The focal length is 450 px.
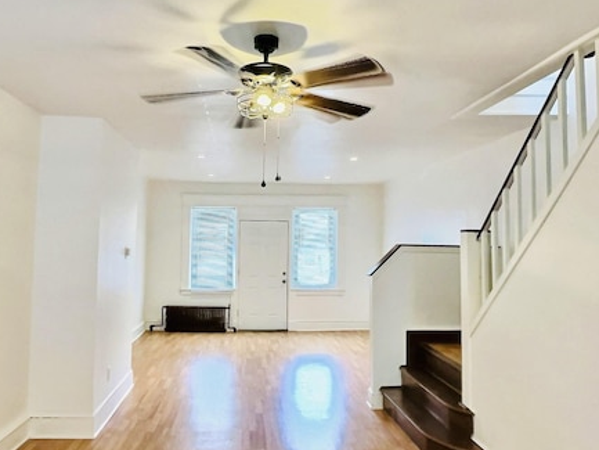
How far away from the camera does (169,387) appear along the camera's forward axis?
15.1 feet

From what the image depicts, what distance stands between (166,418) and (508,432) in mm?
2593

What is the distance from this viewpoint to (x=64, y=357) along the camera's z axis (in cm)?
338

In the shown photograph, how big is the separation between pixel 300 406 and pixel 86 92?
3195 mm

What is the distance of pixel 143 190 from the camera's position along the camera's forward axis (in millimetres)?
7087

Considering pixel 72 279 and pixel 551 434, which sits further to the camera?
pixel 72 279

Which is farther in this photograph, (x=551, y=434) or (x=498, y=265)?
(x=498, y=265)

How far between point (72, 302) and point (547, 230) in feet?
10.7

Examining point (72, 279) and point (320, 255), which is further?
point (320, 255)

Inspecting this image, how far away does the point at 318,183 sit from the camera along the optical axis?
7624mm

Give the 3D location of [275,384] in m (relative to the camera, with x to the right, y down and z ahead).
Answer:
(-0.26, 1.69, 4.82)

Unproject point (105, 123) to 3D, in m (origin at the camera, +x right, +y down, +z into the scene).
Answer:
(-1.59, -0.83, 3.57)

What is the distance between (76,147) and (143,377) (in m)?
2.71

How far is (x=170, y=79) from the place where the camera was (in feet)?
8.63

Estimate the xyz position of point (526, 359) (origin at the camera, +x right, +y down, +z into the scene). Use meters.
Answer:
(1.27, 0.76, 2.66)

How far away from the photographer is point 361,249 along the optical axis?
7909 millimetres

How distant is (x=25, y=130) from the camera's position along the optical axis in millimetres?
3152

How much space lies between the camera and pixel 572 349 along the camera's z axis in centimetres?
231

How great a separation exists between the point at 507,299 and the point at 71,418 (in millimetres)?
3228

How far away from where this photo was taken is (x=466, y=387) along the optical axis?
331 centimetres

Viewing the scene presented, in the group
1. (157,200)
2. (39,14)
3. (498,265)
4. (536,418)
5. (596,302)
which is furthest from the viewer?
(157,200)

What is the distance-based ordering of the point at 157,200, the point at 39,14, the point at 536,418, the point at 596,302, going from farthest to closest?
the point at 157,200 → the point at 536,418 → the point at 596,302 → the point at 39,14

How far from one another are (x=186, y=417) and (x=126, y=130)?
254 cm
